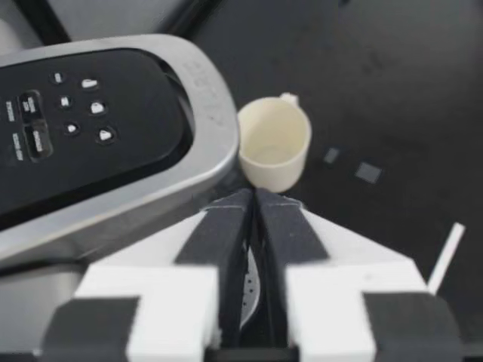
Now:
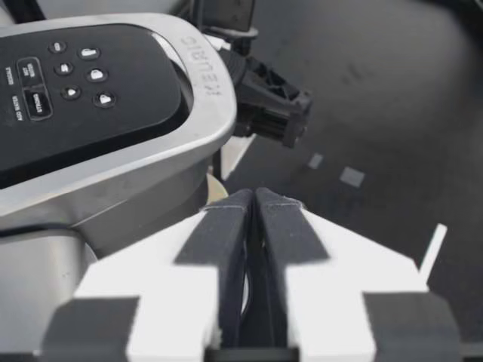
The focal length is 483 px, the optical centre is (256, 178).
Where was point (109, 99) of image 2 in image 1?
[109, 135]
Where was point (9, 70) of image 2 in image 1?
[10, 105]
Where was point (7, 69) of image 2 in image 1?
[8, 103]
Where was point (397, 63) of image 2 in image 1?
[419, 52]
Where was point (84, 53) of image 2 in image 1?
[84, 84]
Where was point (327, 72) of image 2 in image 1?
[346, 61]
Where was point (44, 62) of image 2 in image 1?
[45, 95]
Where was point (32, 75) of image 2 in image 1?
[33, 110]
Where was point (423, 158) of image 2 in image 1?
[442, 154]
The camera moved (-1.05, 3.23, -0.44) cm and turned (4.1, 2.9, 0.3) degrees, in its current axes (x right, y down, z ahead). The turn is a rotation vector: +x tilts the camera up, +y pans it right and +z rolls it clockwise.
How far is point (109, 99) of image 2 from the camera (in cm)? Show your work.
Match in image 1: (109, 135)
Lens distortion: small
Corrected for the turn = (109, 135) rotated by (-4.1, -2.9, -0.3) degrees = (82, 170)
Disparity in y = 170 - 99 = 71 px
Pixels from centre = 170 - 178 = -8 px
Depth = (focal length · move down - pixels from centre · move ahead) / disparity = (483 · 3.23 - (-8) · (-0.44)) / 71 = (1560.09 - 3.52) / 71 = 1556.57 / 71 = 21.9 cm
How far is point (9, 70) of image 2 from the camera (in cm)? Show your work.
Match in image 1: (10, 105)
Lens distortion: small
Corrected for the turn = (10, 105) rotated by (-4.1, -2.9, -0.3) degrees = (-20, 140)
Disparity in y = 140 - 70 = 70 px
Pixels from centre = 140 - 178 = -38 px
Depth = (focal length · move down - pixels from centre · move ahead) / disparity = (483 · 3.23 - (-38) · (-0.44)) / 70 = (1560.09 - 16.72) / 70 = 1543.37 / 70 = 22.0 cm
